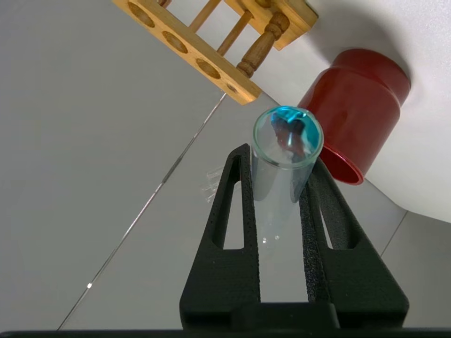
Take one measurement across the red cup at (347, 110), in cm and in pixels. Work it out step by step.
Actual span ≈ 7.3 cm
Edges: (309, 88), (389, 134)
Span in the image = √((389 − 309)² + (134 − 88)²) = 92 px
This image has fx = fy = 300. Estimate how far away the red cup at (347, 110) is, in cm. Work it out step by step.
Depth = focal length × actual span / span in the image = 300 × 7.3 / 92 = 23.8 cm
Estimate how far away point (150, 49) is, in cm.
40.5
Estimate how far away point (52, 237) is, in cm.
40.3
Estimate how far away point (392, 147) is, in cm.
37.0
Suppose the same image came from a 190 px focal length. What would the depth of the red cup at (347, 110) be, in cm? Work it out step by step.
Depth = focal length × actual span / span in the image = 190 × 7.3 / 92 = 15.1 cm
